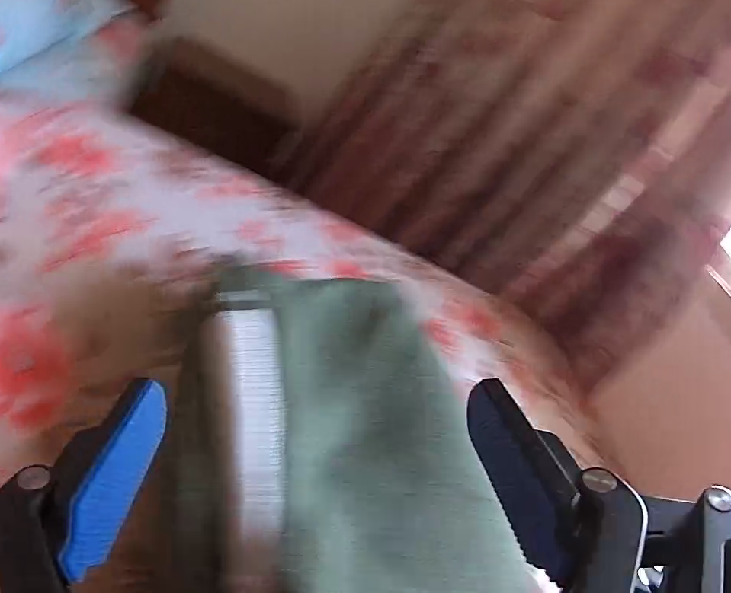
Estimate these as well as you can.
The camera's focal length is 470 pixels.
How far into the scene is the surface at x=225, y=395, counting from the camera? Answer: The surface at x=225, y=395 appears at a camera distance of 0.188 meters.
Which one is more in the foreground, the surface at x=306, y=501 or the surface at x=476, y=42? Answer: Weighing the surface at x=306, y=501 against the surface at x=476, y=42 for camera distance, the nearer is the surface at x=306, y=501.
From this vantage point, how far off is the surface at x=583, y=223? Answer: The estimated depth of the surface at x=583, y=223 from the camera is 0.680 meters.
